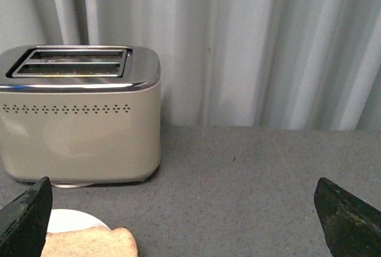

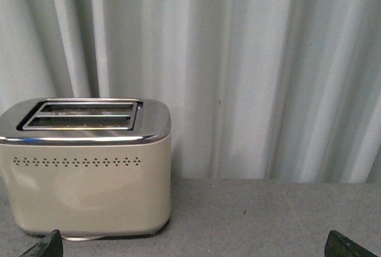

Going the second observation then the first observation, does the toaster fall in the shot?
No
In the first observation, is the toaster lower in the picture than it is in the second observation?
No
